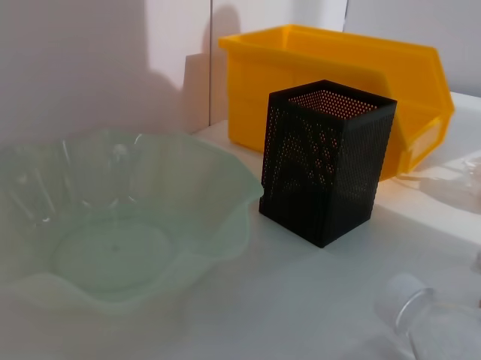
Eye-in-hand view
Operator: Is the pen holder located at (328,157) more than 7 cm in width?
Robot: Yes
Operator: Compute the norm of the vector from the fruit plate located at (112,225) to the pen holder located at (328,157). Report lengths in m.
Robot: 0.184 m
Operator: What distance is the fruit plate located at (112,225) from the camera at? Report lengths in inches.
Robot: 15.0 in
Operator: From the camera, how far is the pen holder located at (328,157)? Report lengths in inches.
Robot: 13.1 in
